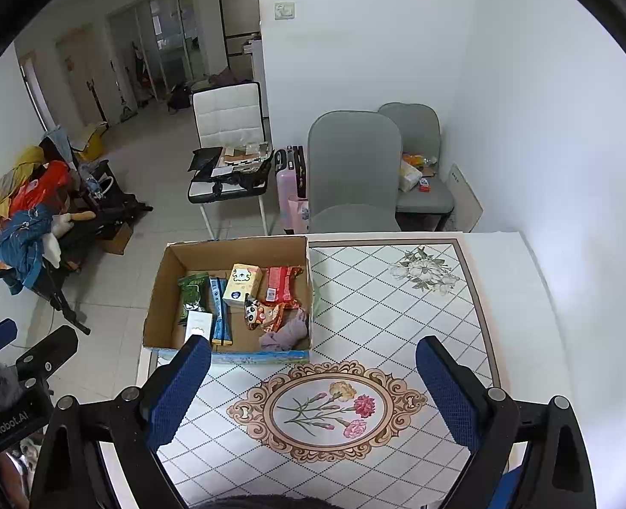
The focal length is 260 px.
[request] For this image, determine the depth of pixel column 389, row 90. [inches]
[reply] 45.0
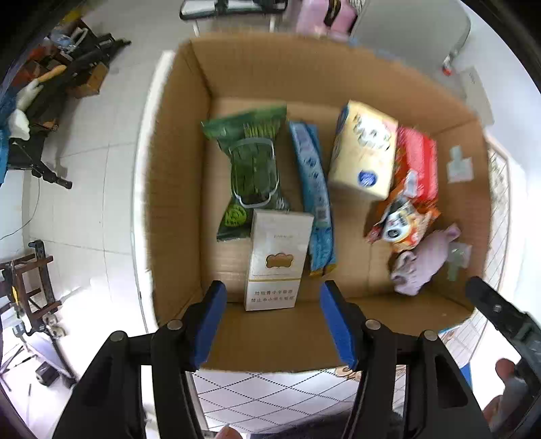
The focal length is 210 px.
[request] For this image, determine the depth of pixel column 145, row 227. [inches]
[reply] 4.3
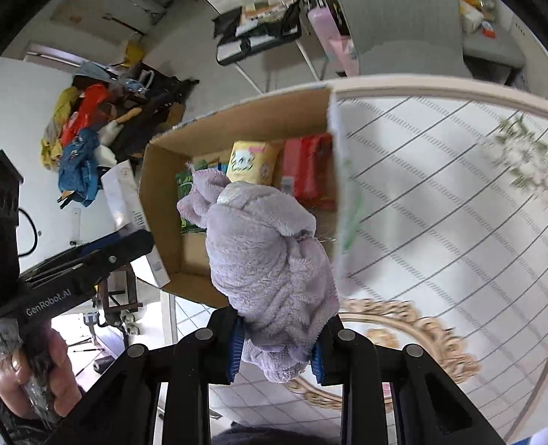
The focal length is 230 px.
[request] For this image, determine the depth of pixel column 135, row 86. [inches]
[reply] 56.9
